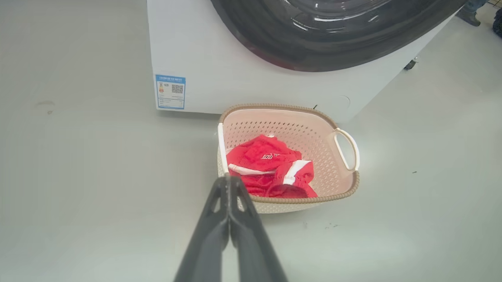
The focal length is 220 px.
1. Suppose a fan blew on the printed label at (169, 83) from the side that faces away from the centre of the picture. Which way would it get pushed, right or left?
Right.
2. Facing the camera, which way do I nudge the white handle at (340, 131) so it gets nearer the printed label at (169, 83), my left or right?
Right.
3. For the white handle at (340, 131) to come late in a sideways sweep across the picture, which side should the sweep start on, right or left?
Left.
